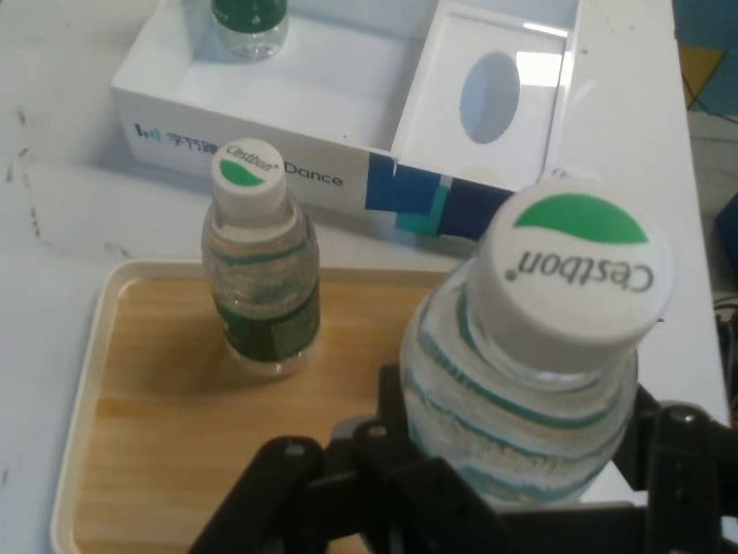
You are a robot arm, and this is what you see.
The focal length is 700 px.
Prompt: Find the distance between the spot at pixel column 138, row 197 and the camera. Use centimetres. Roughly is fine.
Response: Close to 52 cm.

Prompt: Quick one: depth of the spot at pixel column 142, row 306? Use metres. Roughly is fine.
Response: The depth is 0.47 m.

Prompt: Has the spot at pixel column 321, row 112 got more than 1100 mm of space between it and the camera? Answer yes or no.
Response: No.

